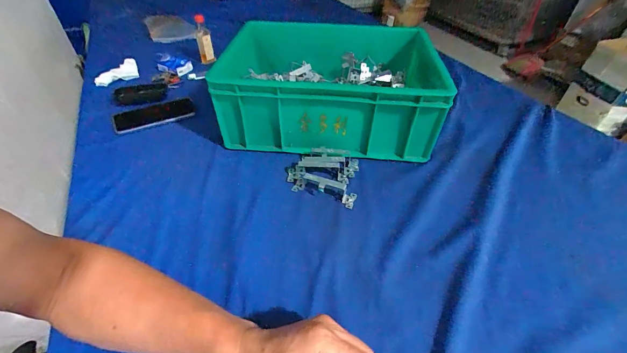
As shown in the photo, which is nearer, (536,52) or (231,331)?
(231,331)

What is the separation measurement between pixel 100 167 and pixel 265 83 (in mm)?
371

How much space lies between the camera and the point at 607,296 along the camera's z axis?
0.37 metres

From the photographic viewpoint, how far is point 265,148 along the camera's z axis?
0.56m

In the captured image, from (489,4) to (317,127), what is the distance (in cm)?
252.5

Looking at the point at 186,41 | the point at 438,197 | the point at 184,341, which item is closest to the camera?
the point at 184,341

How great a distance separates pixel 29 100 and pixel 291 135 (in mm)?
1176

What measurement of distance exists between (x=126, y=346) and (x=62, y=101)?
4.364ft

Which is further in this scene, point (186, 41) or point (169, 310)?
point (186, 41)

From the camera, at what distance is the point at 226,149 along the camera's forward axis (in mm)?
572

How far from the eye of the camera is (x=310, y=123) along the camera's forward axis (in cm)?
52.2

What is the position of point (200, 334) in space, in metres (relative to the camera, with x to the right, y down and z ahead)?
(-0.106, 0.149, 0.281)

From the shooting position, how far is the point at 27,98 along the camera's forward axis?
1.10 m

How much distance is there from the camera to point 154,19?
953 mm

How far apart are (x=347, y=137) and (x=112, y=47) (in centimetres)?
103.0

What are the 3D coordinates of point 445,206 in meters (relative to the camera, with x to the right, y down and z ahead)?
(0.210, 0.047, 0.473)

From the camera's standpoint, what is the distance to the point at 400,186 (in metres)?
0.51

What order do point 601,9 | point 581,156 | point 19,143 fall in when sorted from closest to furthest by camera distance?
point 581,156
point 19,143
point 601,9

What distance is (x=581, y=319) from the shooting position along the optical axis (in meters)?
0.35

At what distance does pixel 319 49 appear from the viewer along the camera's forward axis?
2.355 feet

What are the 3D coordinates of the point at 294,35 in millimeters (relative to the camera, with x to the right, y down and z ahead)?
(-41, -312, 663)

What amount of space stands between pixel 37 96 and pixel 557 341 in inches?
64.28
